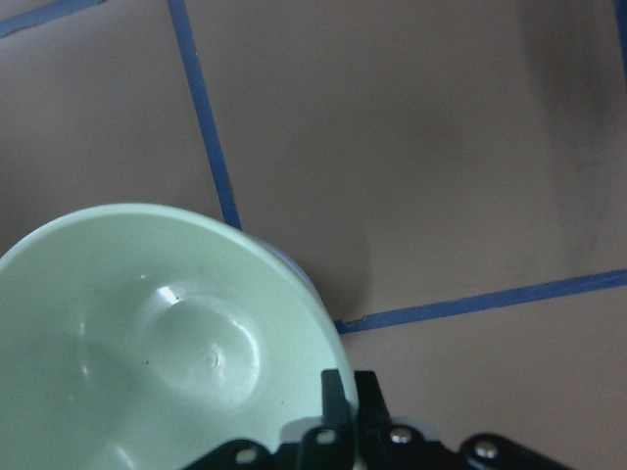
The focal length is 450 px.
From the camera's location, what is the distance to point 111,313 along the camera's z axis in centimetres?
18.0

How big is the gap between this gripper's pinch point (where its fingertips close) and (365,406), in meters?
0.028

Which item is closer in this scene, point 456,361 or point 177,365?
point 177,365

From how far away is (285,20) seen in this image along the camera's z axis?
0.263 metres

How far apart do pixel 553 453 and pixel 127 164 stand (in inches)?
12.94

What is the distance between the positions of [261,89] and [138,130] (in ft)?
0.274

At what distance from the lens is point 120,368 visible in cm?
18.5

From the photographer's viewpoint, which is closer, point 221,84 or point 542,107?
point 542,107

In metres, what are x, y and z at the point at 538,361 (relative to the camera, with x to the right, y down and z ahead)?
(0.134, 0.080, 0.277)

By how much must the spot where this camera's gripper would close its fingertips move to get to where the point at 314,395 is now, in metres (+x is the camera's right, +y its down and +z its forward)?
(-0.012, 0.001, 0.008)

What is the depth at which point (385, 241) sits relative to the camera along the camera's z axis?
0.277 metres

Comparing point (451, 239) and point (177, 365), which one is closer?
point (177, 365)

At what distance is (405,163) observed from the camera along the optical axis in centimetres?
26.7

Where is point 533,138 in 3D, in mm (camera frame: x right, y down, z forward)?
(121, -53, 256)

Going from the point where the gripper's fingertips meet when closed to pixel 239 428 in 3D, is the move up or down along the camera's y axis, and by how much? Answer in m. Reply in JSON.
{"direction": "down", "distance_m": 0.020}

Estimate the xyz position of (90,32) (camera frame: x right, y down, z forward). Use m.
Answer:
(-0.142, -0.124, 0.280)

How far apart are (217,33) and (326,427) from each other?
236mm

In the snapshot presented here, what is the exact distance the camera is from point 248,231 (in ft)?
0.944

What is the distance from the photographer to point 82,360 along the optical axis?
178mm

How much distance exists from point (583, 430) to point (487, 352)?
0.256 feet

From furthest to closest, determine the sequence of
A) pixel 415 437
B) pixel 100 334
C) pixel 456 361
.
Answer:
1. pixel 456 361
2. pixel 100 334
3. pixel 415 437

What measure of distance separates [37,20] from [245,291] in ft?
0.787

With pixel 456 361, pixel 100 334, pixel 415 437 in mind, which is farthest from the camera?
pixel 456 361

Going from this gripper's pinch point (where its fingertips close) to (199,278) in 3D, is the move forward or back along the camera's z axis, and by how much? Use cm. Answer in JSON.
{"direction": "forward", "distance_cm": 2.0}

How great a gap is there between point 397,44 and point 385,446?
21.8 cm

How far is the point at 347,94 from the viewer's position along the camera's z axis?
0.265 metres

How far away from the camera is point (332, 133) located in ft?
0.887
